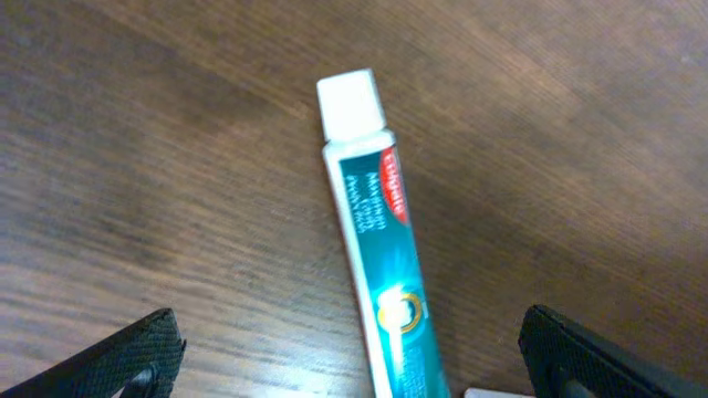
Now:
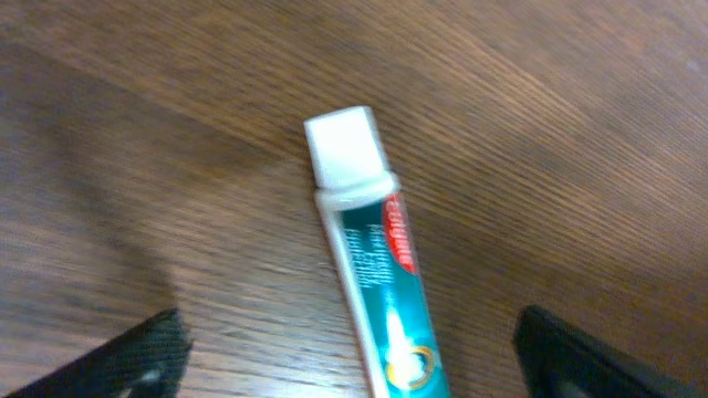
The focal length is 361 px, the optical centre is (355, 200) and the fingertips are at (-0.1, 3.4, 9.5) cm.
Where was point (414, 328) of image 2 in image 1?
[405, 276]
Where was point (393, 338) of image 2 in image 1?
[385, 284]
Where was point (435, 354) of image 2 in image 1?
[423, 304]
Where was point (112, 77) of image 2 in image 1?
[154, 35]
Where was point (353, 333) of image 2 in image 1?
[350, 281]
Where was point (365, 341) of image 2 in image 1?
[359, 284]
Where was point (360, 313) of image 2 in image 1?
[355, 257]
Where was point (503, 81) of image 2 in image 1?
[500, 61]
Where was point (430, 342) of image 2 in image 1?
[420, 291]
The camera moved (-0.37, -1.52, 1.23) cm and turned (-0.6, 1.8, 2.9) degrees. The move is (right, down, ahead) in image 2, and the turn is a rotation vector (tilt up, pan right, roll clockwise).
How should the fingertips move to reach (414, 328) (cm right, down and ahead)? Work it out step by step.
Same point in image 1: (405, 276)
Lens distortion: small
Without the rotation = (405, 276) rotated by (0.6, -1.8, -2.9) degrees = (397, 269)
Disparity in y = 269 - 328 = -59 px
Pixels from centre = 269 - 200 = 69 px
Depth = (focal length * move down - pixels from centre * move ahead) / disparity = (361 * (-1.52) - 69 * 1.23) / (-59) = (-548.72 - 84.87) / (-59) = -633.59 / (-59) = 10.7 cm
Right of the camera = (x - centre x) * depth / focal length = (414 - 355) * 10.7 / 361 = 1.7 cm
Down from the camera = (y - centre y) * depth / focal length = (328 - 200) * 10.7 / 361 = 3.8 cm
Offset = (right, down, depth) - fingertips = (1.7, 3.8, 10.7) - (-0.1, 3.4, 9.5) = (1.8, 0.4, 1.2) cm
Would closing now pinch that exact spot? maybe
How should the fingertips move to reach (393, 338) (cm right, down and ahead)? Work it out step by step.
Same point in image 1: (385, 284)
Lens distortion: small
Without the rotation = (385, 284) rotated by (0.6, -1.8, -2.9) degrees = (378, 279)
Disparity in y = 279 - 338 = -59 px
Pixels from centre = 279 - 200 = 79 px
Depth = (focal length * move down - pixels from centre * move ahead) / disparity = (361 * (-1.52) - 79 * 1.23) / (-59) = (-548.72 - 97.17) / (-59) = -645.89 / (-59) = 10.9 cm
Right of the camera = (x - centre x) * depth / focal length = (393 - 355) * 10.9 / 361 = 1.1 cm
Down from the camera = (y - centre y) * depth / focal length = (338 - 200) * 10.9 / 361 = 4.2 cm
Offset = (right, down, depth) - fingertips = (1.1, 4.2, 10.9) - (-0.1, 3.4, 9.5) = (1.2, 0.8, 1.4) cm
Would closing now pinch that exact spot? maybe
